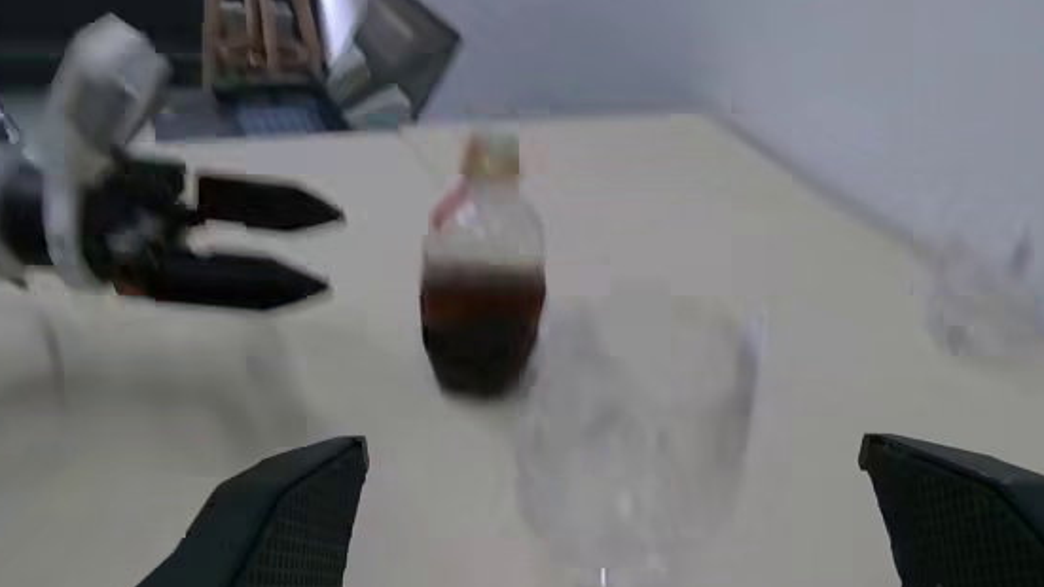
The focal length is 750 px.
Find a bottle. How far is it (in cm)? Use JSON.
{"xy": [484, 249], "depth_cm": 39.0}
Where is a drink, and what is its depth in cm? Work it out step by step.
Location: (480, 311)
Endpoints: (423, 332), (537, 332)
Span in pixels = 537 − 423 = 114 px
Physical span ≈ 6.4 cm
Distance from the camera = focal length × physical span ÷ span in pixels = 750 × 6.4 ÷ 114 = 42.1 cm
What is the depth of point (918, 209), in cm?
68.2
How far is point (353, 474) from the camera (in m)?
0.098
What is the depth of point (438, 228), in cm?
39.4
